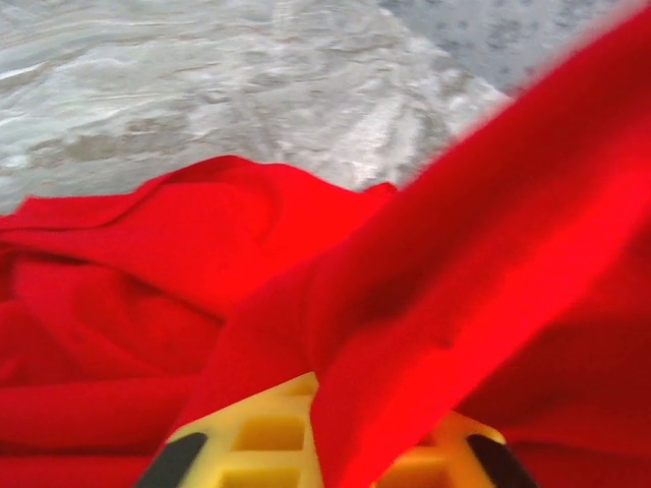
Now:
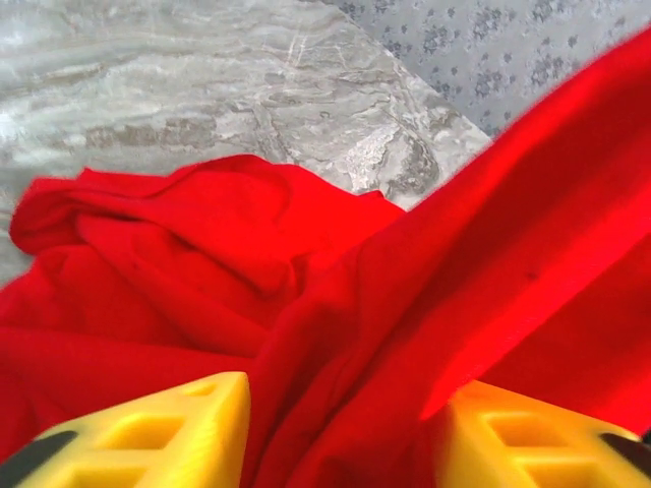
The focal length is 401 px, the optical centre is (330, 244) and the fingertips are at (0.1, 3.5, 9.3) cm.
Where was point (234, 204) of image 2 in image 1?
[209, 225]
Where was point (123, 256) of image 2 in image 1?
[60, 321]
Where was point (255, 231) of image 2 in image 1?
[236, 258]
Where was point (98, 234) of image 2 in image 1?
[35, 288]
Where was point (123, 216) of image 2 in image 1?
[69, 257]
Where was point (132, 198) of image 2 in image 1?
[83, 231]
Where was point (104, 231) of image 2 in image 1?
[42, 282]
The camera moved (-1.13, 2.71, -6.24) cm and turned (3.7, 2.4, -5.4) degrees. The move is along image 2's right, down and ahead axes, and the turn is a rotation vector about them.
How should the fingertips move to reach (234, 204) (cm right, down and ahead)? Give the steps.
Match in image 1: (209, 225)
Lens distortion: small
Without the rotation = (209, 225) rotated by (-3.7, -2.4, 5.4) degrees = (192, 239)
Disparity in x = 192 − 234 = -42 px
Pixels from centre = 192 − 330 = -138 px
Depth = (focal length × move right − pixels from centre × move ahead) / disparity = (401 × (-1.13) − (-138) × (-6.24)) / (-42) = (-453.13 − 861.12) / (-42) = -1314.25 / (-42) = 31.3 cm
Right of the camera = (x − centre x) × depth / focal length = (234 − 330) × 31.3 / 401 = -7.5 cm
Down from the camera = (y − centre y) × depth / focal length = (204 − 244) × 31.3 / 401 = -3.1 cm
Offset = (right, down, depth) − fingertips = (-7.5, -3.1, 31.3) − (0.1, 3.5, 9.3) = (-7.6, -6.6, 22.0) cm
Between the fingers? no
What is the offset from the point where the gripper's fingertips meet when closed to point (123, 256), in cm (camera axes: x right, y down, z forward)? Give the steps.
Match in image 1: (60, 321)
Lens distortion: small
Without the rotation = (60, 321) rotated by (-3.7, -2.4, 5.4) degrees = (24, 323)
Disparity in x = 24 − 123 = -99 px
Pixels from centre = 24 − 330 = -306 px
Depth = (focal length × move right − pixels from centre × move ahead) / disparity = (401 × (-1.13) − (-306) × (-6.24)) / (-99) = (-453.13 − 1909.44) / (-99) = -2362.57 / (-99) = 23.9 cm
Right of the camera = (x − centre x) × depth / focal length = (123 − 330) × 23.9 / 401 = -12.3 cm
Down from the camera = (y − centre y) × depth / focal length = (256 − 244) × 23.9 / 401 = 0.7 cm
Offset = (right, down, depth) − fingertips = (-12.3, 0.7, 23.9) − (0.1, 3.5, 9.3) = (-12.4, -2.8, 14.6) cm
Between the fingers? no
